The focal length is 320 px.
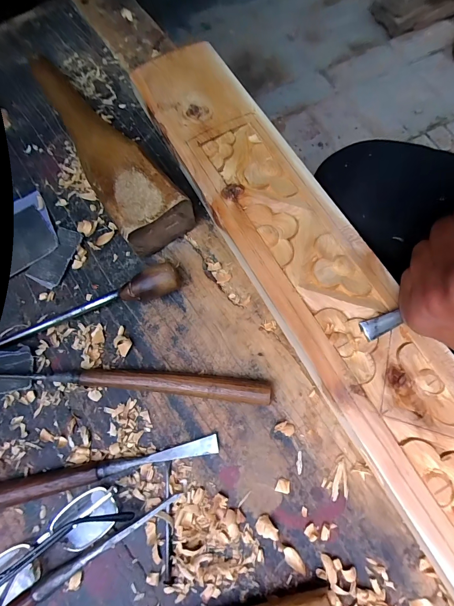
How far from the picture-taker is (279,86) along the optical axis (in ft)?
3.27

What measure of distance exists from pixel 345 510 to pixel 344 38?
1276mm

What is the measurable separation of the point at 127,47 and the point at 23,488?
0.49 meters

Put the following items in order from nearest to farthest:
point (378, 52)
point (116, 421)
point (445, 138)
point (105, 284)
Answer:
point (116, 421), point (105, 284), point (445, 138), point (378, 52)

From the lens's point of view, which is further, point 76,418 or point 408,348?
point 76,418

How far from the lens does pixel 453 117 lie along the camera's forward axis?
36.13 inches

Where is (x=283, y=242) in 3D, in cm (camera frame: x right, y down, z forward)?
(4.8, -5.2, 27.8)

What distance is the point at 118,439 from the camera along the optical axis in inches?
10.41

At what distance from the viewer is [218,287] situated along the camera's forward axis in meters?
0.30

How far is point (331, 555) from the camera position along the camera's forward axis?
0.23 meters

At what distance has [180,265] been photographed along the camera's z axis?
12.16 inches

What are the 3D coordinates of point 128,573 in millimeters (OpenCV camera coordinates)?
(-72, 198, 237)

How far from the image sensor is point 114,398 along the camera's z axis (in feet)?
0.90

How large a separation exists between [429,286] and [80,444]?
285 millimetres

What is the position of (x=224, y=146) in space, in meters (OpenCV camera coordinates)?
(-0.002, -0.151, 0.312)

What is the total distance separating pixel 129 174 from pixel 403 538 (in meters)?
0.36

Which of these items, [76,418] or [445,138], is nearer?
[76,418]

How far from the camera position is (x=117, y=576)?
23.7 centimetres

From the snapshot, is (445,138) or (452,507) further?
(445,138)

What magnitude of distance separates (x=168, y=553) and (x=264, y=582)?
7.2cm

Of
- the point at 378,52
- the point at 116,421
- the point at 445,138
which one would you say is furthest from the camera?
the point at 378,52

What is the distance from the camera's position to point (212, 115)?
0.32 meters

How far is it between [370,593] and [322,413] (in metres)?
0.12
